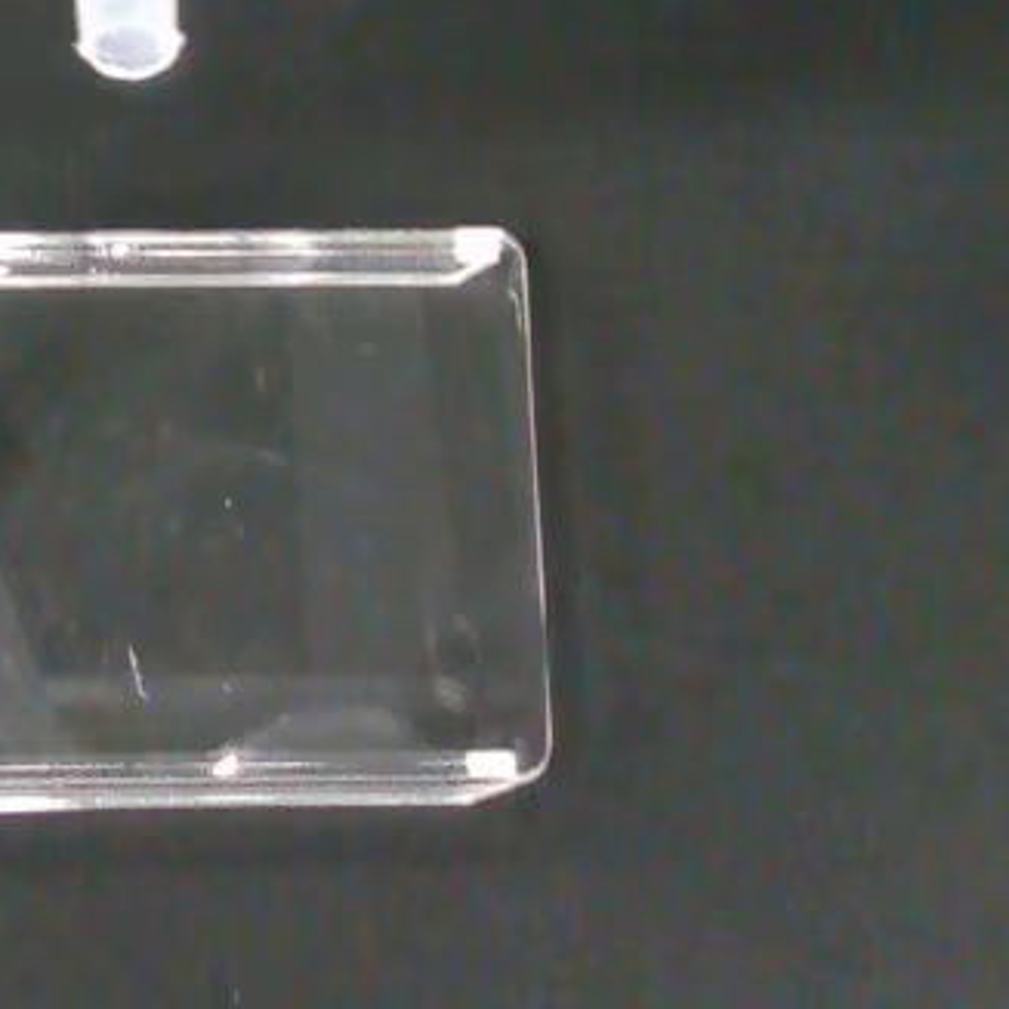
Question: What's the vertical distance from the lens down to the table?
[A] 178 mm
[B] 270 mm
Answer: [B]

